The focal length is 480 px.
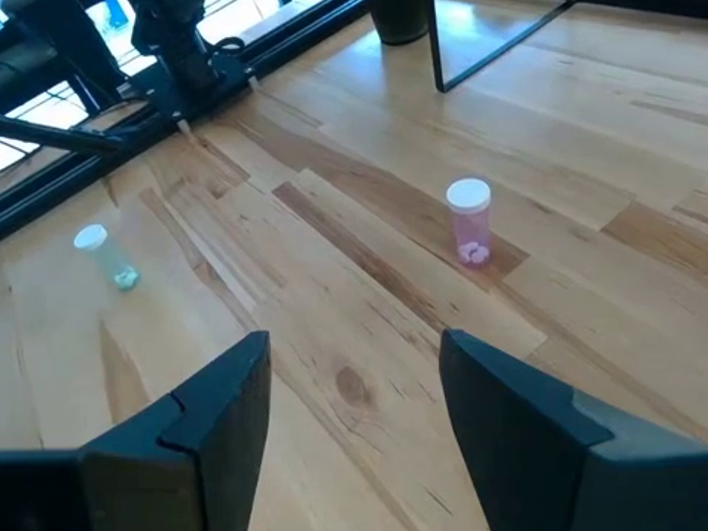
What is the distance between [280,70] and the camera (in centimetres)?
63.2

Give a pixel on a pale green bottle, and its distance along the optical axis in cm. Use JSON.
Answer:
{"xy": [100, 253], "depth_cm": 38.8}

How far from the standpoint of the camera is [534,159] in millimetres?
405

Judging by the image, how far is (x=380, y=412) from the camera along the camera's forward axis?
29.2 centimetres

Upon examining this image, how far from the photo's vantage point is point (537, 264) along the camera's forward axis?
338mm

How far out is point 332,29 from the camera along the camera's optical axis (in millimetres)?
667

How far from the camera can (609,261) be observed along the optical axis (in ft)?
1.073

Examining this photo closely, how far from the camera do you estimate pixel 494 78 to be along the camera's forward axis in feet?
1.635

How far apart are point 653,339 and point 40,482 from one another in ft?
1.050

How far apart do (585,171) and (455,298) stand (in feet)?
0.497

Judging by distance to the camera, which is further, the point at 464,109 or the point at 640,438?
the point at 464,109

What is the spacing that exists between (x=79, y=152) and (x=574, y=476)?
61.7cm

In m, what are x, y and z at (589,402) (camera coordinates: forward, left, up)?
(0.074, -0.035, -0.020)

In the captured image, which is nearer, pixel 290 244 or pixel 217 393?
pixel 217 393

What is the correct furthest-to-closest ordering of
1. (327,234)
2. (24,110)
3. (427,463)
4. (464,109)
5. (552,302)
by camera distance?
(24,110), (464,109), (327,234), (552,302), (427,463)

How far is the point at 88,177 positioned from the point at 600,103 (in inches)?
21.71

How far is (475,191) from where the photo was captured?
0.309 m

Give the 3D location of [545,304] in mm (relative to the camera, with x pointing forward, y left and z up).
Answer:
(317, -121, -25)
